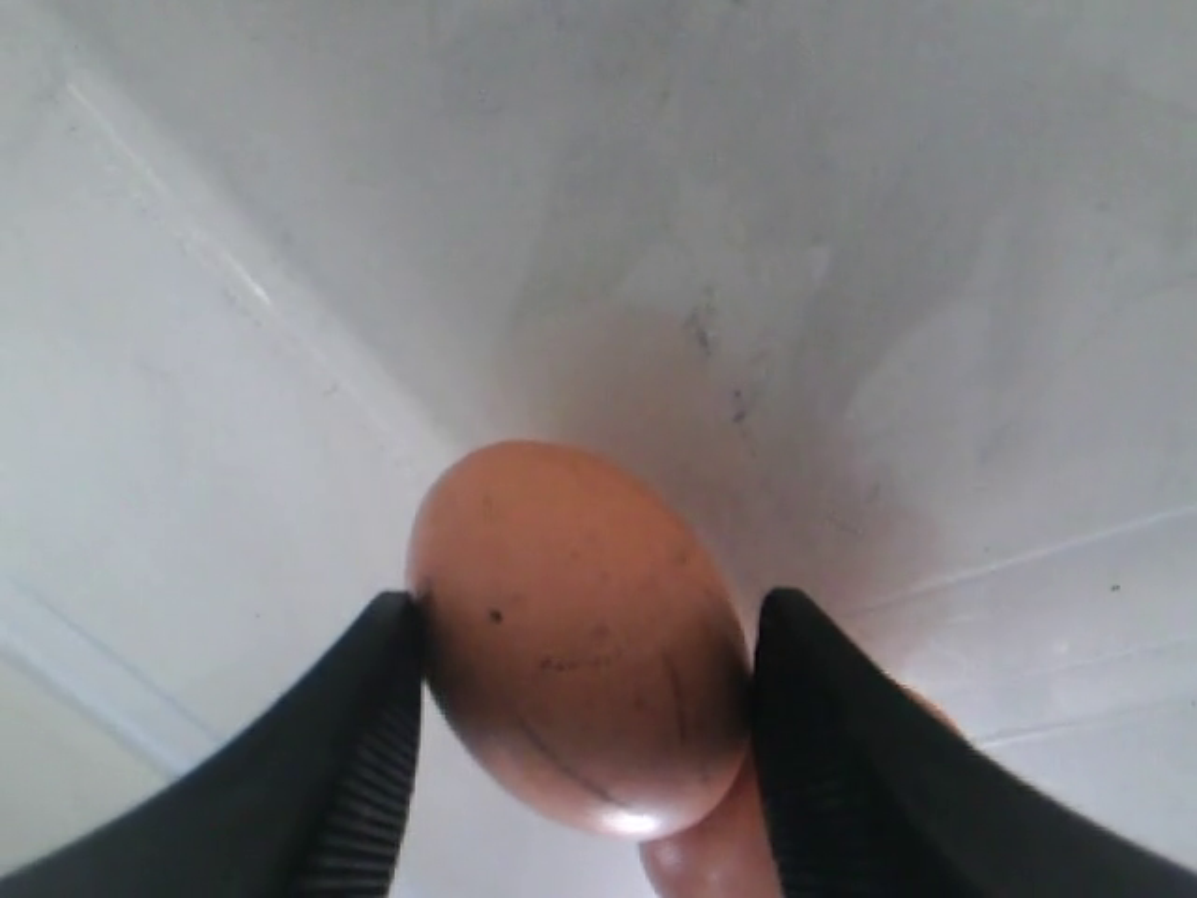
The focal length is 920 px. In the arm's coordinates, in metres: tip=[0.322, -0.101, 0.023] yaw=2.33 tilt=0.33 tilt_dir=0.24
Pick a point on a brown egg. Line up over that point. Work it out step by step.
Brown egg: at (588, 659)
Spot straight below the gripper: (591, 654)
Offset right in the image: about 0.000 m
Offset up in the image: about 0.011 m
Image right, in the arm's axes = (cos(yaw), sin(yaw)) = (cos(2.33), sin(2.33)) = (-0.688, 0.725)
Image up, in the arm's axes = (-sin(yaw), cos(yaw)) = (-0.725, -0.688)
Move = offset right * image right + offset up * image up = 0.000 * (-0.688, 0.725) + 0.011 * (-0.725, -0.688) = (-0.008, -0.008) m
Goal = tip + move = (0.322, -0.101) + (-0.008, -0.008) = (0.314, -0.109) m
Length of the move = sqrt((-0.008)^2 + (-0.008)^2) = 0.011 m
Already lined up (within 0.02 m)? 0.011 < 0.02, so yes
